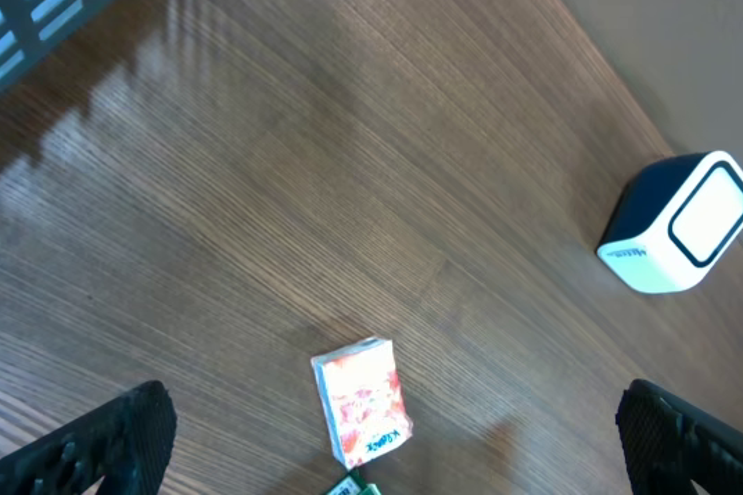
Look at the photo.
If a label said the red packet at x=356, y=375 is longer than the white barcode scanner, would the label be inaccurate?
Yes

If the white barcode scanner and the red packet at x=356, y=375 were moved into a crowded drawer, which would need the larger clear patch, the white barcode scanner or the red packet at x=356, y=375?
The white barcode scanner

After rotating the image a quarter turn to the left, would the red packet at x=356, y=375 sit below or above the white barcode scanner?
Below

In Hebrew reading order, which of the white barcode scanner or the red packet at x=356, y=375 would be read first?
The white barcode scanner

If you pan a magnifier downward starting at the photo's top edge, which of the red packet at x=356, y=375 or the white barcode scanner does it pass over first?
The white barcode scanner

